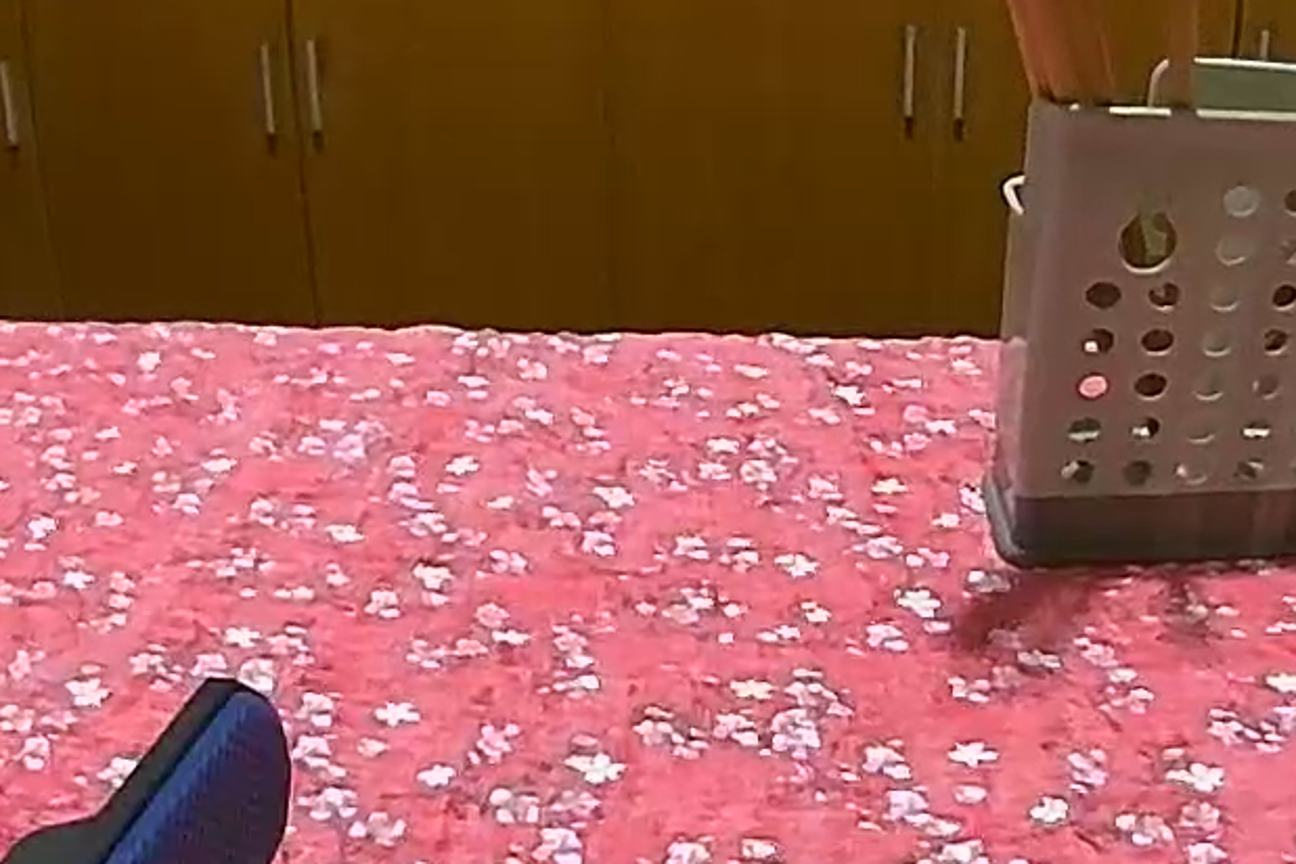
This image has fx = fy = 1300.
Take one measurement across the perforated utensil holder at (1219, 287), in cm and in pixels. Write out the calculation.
True size: about 15.6 cm
Edges: (1212, 559), (1248, 64)
Size in pixels = sqrt((1248 - 1212)^2 + (559 - 64)^2) = 496 px
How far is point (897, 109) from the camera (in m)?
1.51
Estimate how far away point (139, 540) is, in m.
0.37
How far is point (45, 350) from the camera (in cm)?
49.5
